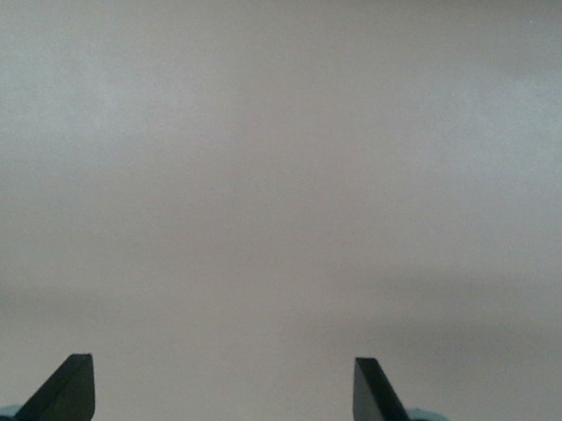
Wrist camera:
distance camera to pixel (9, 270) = 22.9 in
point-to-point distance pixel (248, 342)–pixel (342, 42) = 16.2 in
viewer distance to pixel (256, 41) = 22.1 in
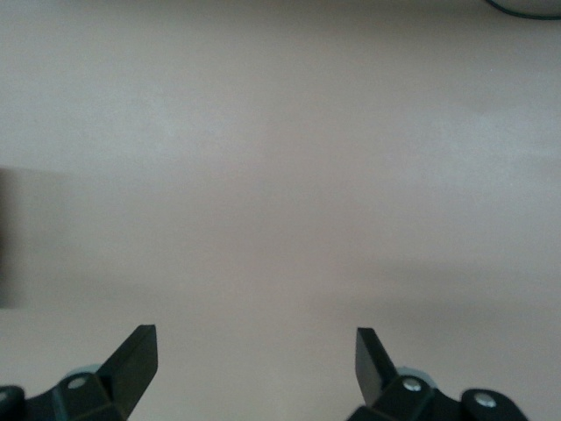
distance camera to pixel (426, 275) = 23.0 in
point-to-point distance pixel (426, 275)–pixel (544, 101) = 13.7 in
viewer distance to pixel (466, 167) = 22.4 in
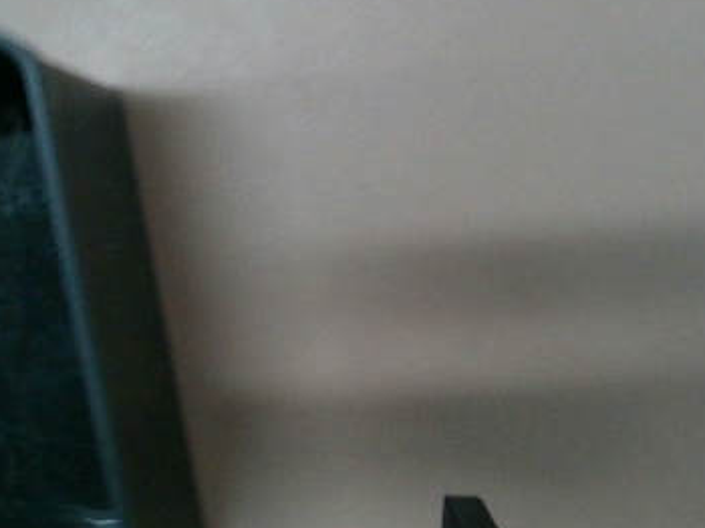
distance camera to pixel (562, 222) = 12.2 in
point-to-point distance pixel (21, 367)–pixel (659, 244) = 10.4 in
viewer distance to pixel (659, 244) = 12.2 in
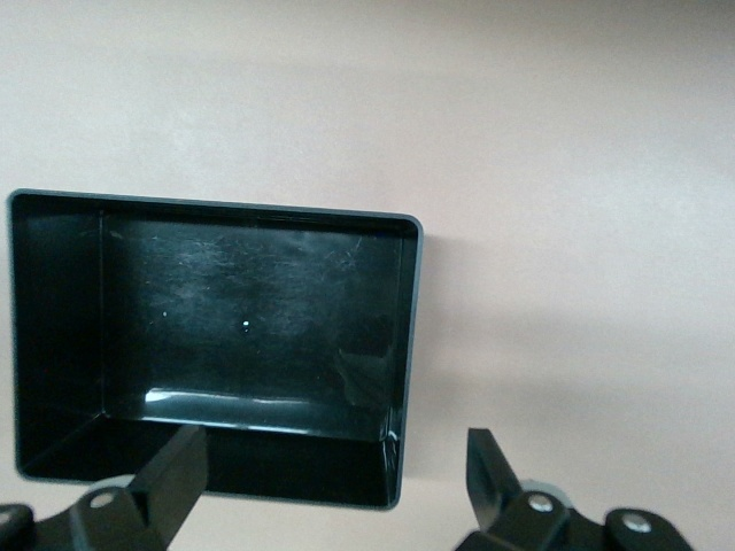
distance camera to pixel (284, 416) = 17.2 in
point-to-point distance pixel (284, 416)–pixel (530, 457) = 10.0 in
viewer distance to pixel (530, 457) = 17.8 in
